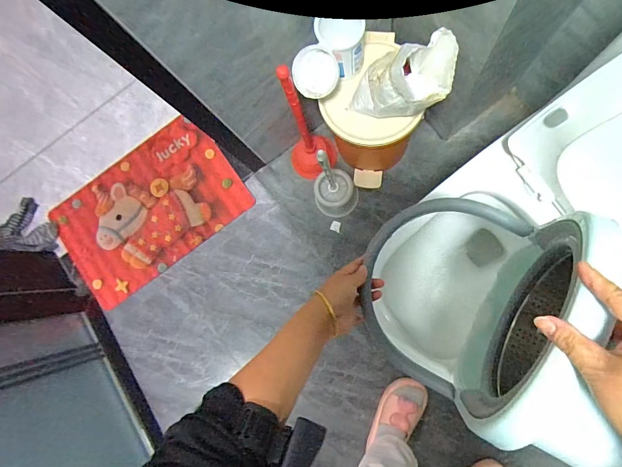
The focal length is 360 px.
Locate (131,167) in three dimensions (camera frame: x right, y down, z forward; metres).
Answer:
(-0.594, -0.221, 1.286)

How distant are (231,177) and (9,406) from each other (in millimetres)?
793

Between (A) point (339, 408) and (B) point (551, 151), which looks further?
(A) point (339, 408)

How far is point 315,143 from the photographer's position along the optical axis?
3.742 ft

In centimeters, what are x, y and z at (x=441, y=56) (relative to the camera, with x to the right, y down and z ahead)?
(26.0, -34.9, 69.8)

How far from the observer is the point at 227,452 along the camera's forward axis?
299 millimetres

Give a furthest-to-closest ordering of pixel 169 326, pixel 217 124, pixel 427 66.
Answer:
pixel 169 326
pixel 217 124
pixel 427 66

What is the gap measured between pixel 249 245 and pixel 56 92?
0.878 m

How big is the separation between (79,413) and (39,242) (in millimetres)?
579

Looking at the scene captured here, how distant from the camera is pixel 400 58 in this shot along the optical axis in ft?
2.145

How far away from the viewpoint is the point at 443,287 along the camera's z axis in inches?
33.08

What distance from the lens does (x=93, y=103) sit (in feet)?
4.572

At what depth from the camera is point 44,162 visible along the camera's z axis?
4.384 ft

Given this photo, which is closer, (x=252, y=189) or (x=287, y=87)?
(x=287, y=87)

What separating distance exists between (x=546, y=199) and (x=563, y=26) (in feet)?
1.652

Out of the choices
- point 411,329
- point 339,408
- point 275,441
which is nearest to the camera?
point 275,441

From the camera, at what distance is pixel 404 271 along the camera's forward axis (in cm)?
80.8

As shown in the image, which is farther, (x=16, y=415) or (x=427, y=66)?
(x=16, y=415)

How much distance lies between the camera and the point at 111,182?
131.0 centimetres

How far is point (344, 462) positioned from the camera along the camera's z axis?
1.095m

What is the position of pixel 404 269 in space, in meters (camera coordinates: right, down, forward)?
(0.215, 0.082, 0.808)

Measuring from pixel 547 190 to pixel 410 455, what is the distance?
726 mm

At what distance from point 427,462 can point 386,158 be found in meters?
0.917
